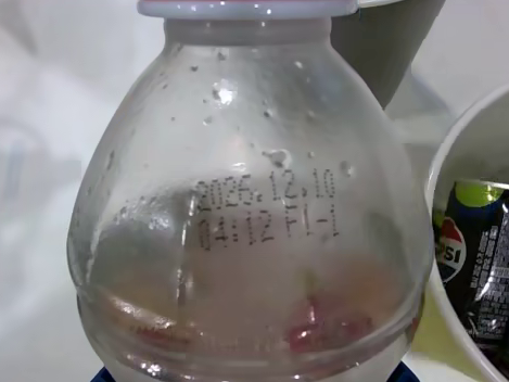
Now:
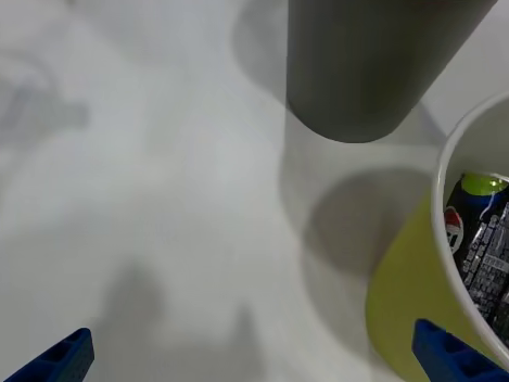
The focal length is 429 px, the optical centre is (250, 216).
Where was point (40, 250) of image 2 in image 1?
[72, 311]
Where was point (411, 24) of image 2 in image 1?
[374, 26]
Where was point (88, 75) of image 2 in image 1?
[71, 124]
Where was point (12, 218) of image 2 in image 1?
[39, 286]
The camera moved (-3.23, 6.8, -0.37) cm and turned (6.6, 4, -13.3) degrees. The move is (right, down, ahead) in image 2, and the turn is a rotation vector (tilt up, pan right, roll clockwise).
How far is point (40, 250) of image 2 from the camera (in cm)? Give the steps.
In image 1: (72, 311)
Lens distortion: small
Without the rotation = (72, 311) rotated by (-6.6, -4, 13.3) degrees = (6, 318)
Parallax in y = 318 − 250 = 68 px
Pixels from centre = 318 − 216 = 102 px
Depth = (focal length × move down − pixels from centre × move ahead) ÷ parallax = (429 × 6.8 − 102 × (-0.37)) ÷ 68 = (2917.2 − (-37.74)) ÷ 68 = 2954.94 ÷ 68 = 43.5 cm
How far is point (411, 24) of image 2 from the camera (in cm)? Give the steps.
In image 1: (374, 26)
Lens distortion: small
Without the rotation = (374, 26) rotated by (-6.6, -4, 13.3) degrees = (371, 113)
Parallax in y = 113 − 24 = 89 px
Pixels from centre = 113 − 216 = -103 px
Depth = (focal length × move down − pixels from centre × move ahead) ÷ parallax = (429 × 6.8 − (-103) × (-0.37)) ÷ 89 = (2917.2 − 38.11) ÷ 89 = 2879.09 ÷ 89 = 32.3 cm
